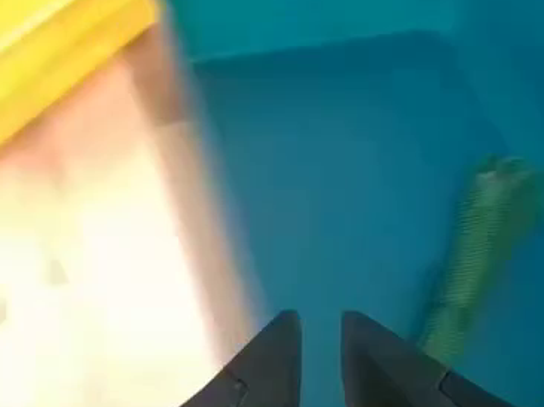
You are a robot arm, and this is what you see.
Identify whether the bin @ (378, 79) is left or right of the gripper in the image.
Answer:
right
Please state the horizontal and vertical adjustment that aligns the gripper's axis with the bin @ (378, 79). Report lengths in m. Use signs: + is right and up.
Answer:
[0.048, 0.047]
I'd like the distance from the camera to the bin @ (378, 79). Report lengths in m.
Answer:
0.279
